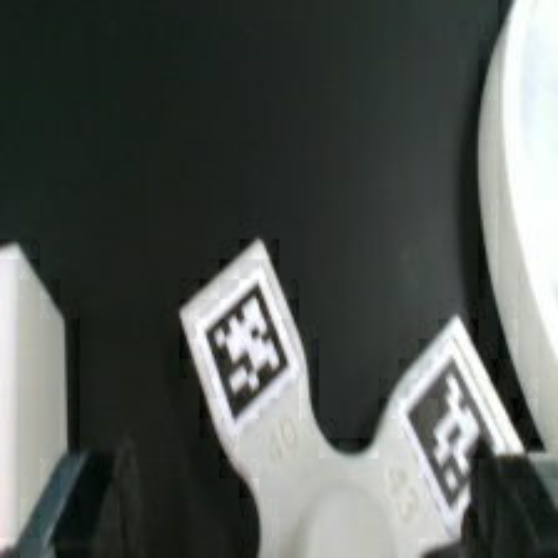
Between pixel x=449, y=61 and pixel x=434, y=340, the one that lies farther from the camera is pixel x=449, y=61.
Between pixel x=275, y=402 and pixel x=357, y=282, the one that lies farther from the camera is pixel x=357, y=282.
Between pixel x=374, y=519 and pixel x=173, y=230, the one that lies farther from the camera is pixel x=173, y=230.
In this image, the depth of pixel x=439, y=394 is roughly twelve centimetres.
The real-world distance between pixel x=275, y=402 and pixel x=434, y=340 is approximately six centimetres.
